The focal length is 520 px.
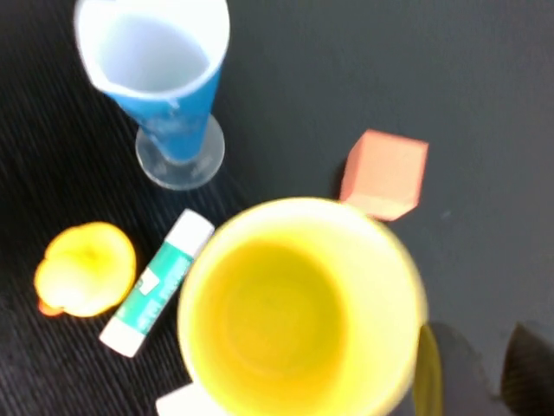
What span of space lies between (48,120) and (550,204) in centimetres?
33.0

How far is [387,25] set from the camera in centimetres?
35.6

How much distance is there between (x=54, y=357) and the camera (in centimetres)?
29.8

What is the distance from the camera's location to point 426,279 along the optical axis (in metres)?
0.332

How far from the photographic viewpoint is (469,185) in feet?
1.131

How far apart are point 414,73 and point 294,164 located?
0.341 ft

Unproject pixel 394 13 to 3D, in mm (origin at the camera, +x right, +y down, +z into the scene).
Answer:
(84, -136, 358)

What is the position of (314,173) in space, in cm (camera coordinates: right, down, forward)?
(2.8, -2.6, 33.3)

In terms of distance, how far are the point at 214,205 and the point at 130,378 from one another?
111 millimetres

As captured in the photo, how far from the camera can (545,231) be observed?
354 mm

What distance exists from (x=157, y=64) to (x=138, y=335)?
0.151 meters

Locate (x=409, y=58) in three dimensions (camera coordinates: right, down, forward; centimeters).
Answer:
(9.3, -10.5, 35.4)

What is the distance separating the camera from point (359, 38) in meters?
0.352

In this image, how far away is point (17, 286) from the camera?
300mm

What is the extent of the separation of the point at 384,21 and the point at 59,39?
8.35 inches

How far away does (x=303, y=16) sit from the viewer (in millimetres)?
351

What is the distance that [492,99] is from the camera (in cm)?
35.6

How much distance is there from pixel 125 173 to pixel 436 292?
0.207 metres
